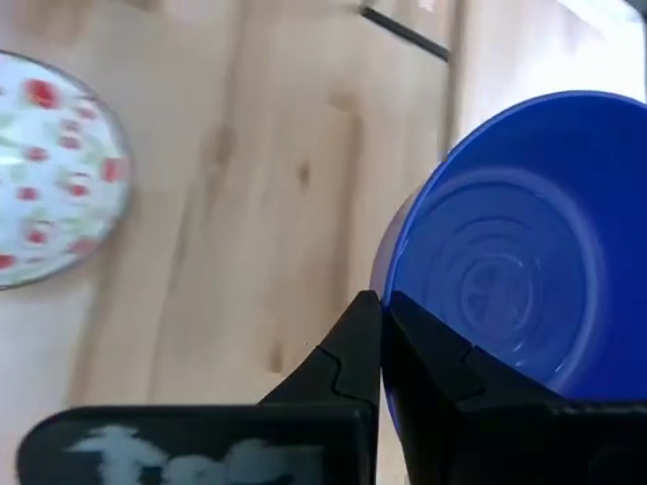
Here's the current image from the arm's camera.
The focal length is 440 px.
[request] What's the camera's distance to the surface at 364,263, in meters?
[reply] 0.372
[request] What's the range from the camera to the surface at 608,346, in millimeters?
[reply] 150
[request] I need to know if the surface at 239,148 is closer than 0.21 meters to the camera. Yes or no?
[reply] No.
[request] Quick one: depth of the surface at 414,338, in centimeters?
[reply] 7.8
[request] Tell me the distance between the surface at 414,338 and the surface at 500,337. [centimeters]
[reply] 8.5
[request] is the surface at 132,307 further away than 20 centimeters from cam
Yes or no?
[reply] Yes.
